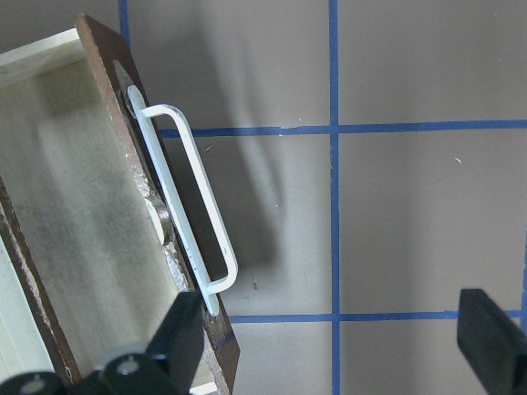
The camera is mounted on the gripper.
1. If the gripper were to line up with the white bar handle at 210,288, would it shift left or right?
left
2. Quick check: fingertips to the white bar handle at 210,288, along the approach axis, how far, in mm? Roughly is fine.
210
